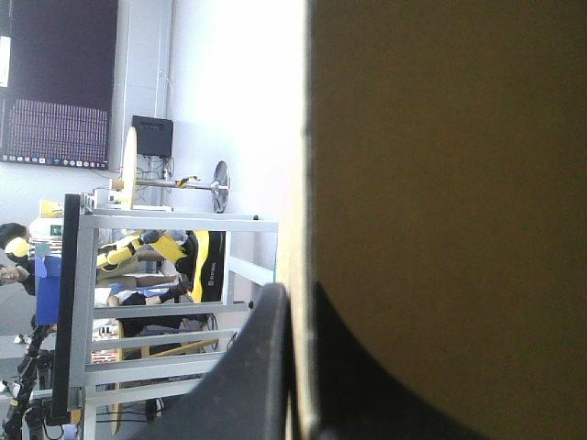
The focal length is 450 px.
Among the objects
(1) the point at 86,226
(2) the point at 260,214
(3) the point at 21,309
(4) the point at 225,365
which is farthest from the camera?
(3) the point at 21,309

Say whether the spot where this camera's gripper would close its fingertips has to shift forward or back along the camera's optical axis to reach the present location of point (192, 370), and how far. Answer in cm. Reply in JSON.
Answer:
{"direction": "forward", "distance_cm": 173.9}

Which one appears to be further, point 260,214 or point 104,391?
point 260,214

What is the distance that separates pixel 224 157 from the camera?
11.978 ft

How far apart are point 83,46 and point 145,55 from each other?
0.657 m

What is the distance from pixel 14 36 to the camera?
4.677m

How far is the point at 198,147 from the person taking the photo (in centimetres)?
440.4

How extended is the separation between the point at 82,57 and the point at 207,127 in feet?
6.284

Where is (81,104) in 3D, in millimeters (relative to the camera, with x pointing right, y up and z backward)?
(-2288, 1016, -5014)

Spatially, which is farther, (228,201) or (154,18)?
(154,18)

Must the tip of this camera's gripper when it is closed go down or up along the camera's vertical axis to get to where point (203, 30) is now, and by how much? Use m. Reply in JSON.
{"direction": "up", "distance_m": 1.683}

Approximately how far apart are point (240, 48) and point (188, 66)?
1683mm

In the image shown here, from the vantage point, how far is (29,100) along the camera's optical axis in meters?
4.803

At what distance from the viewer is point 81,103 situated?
5.012 meters

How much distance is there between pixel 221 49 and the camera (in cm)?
393.4

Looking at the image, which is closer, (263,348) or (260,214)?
(263,348)

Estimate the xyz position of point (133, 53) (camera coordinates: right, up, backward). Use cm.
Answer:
(-179.3, 165.1, -523.5)

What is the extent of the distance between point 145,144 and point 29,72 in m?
1.335

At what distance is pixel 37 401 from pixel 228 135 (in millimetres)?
2379

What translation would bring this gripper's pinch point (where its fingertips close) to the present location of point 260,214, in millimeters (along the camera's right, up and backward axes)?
(-193, -80, -2756)

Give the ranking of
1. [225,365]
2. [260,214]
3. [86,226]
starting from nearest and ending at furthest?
[225,365]
[86,226]
[260,214]

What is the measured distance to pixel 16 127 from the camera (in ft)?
15.629

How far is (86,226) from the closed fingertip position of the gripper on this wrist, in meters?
1.672

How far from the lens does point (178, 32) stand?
5.273m

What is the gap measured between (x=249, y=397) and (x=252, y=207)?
116.14 inches

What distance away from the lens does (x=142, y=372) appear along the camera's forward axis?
1.781 metres

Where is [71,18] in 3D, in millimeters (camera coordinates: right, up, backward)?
(-2316, 1903, -4872)
